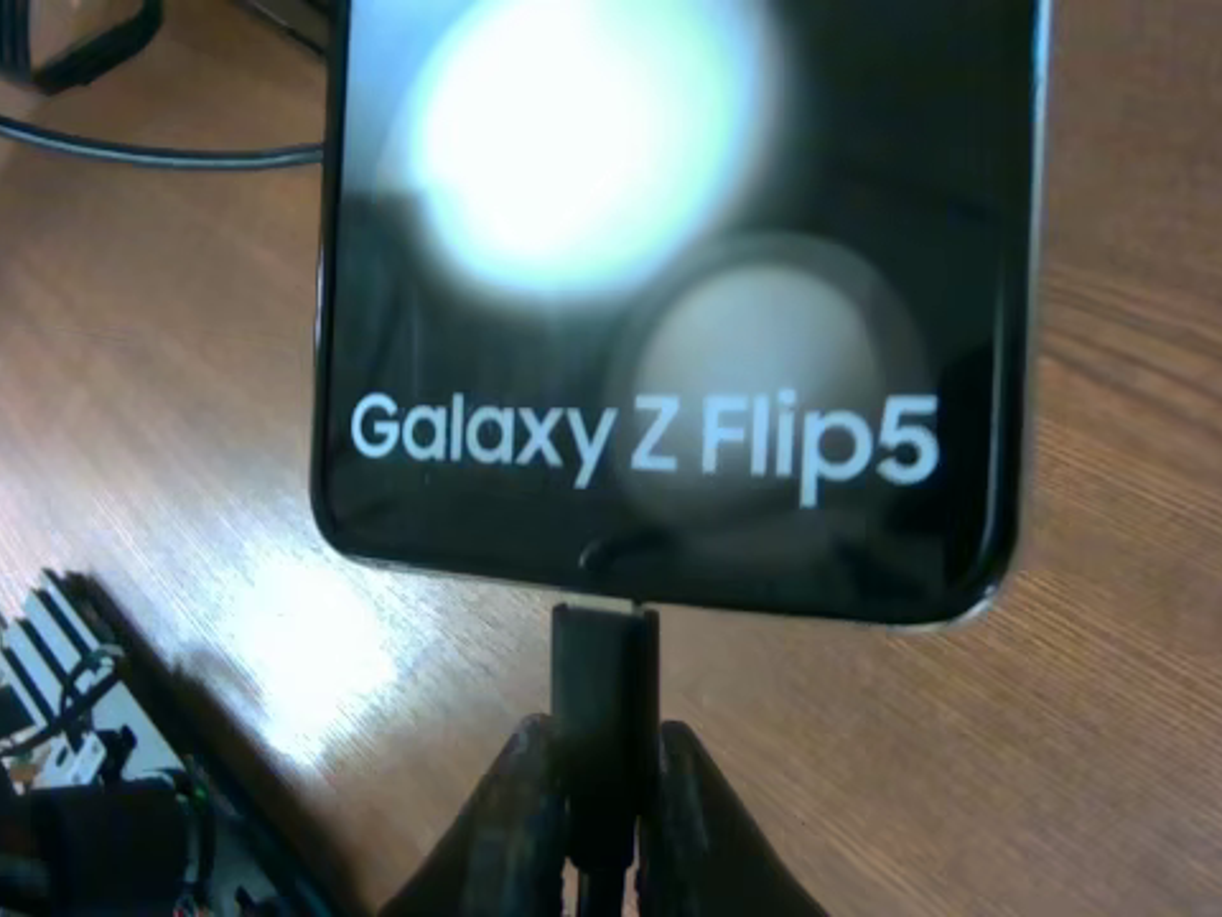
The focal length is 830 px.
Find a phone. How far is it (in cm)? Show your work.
Location: (681, 215)
Edges: (322, 285), (1029, 315)
Size in pixels = sqrt((1029 - 322)^2 + (315 - 285)^2) = 708 px
Actual size: about 6.5 cm
Distance = focal length * actual size / size in pixels = 830 * 6.5 / 708 = 7.6 cm
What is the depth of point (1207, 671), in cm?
23.8
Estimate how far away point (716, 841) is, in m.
0.065
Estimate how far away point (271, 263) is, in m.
0.480
